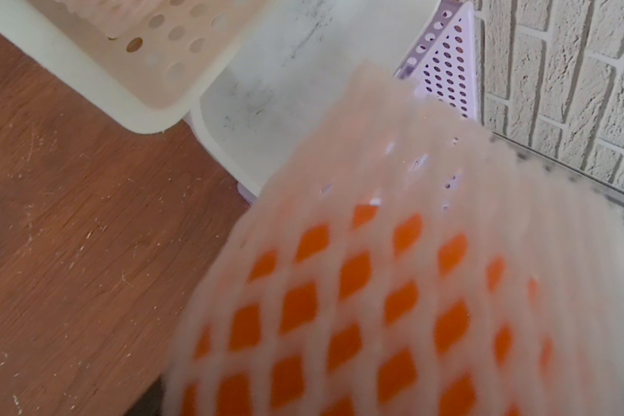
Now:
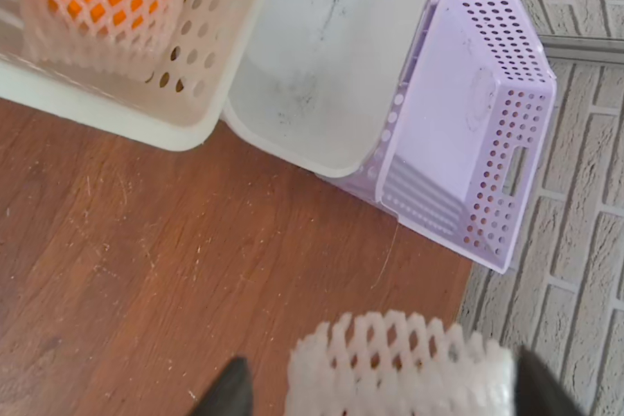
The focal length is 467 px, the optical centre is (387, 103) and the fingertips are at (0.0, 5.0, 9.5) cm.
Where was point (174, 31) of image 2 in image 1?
out of view
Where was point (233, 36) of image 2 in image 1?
[235, 29]
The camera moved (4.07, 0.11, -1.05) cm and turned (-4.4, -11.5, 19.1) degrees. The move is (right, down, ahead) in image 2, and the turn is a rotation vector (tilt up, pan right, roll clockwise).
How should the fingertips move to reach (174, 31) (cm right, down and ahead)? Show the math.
Same point in image 1: out of view, so can't triangulate
Estimated depth ~ 25.9 cm
Right of the camera ~ -11.8 cm
Down from the camera ~ -3.7 cm
From the fingertips = (right, down, depth) - fingertips = (-11.8, -3.7, 25.9) - (0.0, 5.0, 9.5) = (-11.8, -8.7, 16.4) cm
If I closed now, would that point be between the fingertips? no
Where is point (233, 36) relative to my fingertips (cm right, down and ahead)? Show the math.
Same point in image 1: (235, 29)
Lens distortion: small
With the camera's turn undone = (235, 29) rotated by (4.4, 11.5, -19.1) degrees = (310, 34)
Disparity in x = 310 - 233 = 77 px
Pixels from centre = 310 - 387 = -77 px
Depth = (focal length * move right - pixels from centre * move ahead) / disparity = (467 * 4.07 - (-77) * (-1.05)) / 77 = (1900.69 - 80.85) / 77 = 1819.84 / 77 = 23.6 cm
Right of the camera ~ -7.8 cm
Down from the camera ~ -3.2 cm
From the fingertips = (right, down, depth) - fingertips = (-7.8, -3.2, 23.6) - (0.0, 5.0, 9.5) = (-7.8, -8.2, 14.1) cm
If I closed now, would that point be between the fingertips? no
